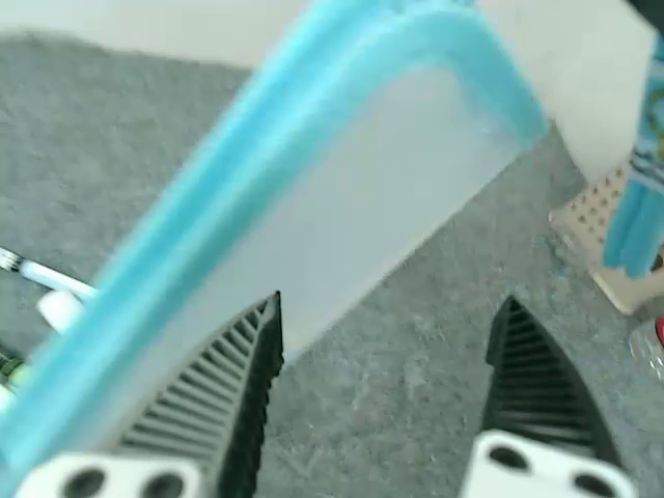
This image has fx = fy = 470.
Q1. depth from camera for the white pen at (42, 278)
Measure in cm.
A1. 28.9

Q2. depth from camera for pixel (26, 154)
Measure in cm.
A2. 33.4

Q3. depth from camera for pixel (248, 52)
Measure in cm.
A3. 48.4

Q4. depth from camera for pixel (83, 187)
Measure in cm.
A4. 33.4

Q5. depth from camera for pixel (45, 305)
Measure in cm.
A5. 28.2

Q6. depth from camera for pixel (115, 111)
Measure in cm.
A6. 38.0

